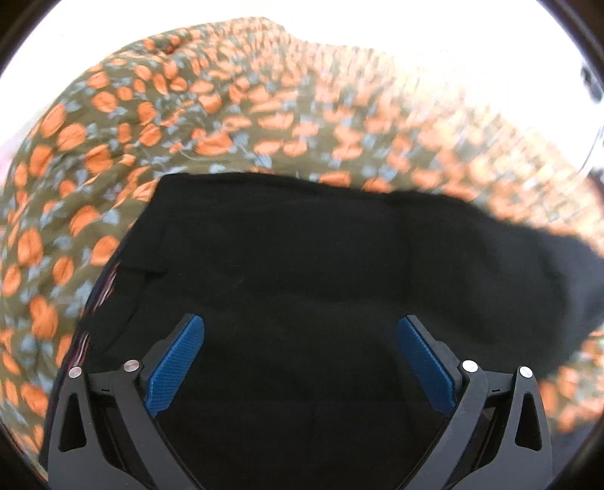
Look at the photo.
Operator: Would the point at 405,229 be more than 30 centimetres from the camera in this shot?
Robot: No.
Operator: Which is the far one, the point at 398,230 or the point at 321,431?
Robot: point at 398,230
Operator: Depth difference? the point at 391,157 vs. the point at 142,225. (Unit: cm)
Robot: 7.6
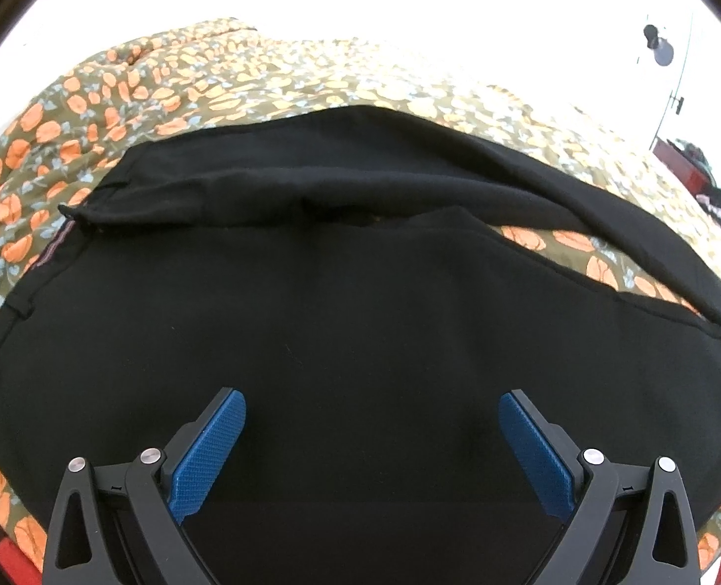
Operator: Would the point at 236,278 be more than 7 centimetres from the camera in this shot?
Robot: Yes.
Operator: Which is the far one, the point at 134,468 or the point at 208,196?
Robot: point at 208,196
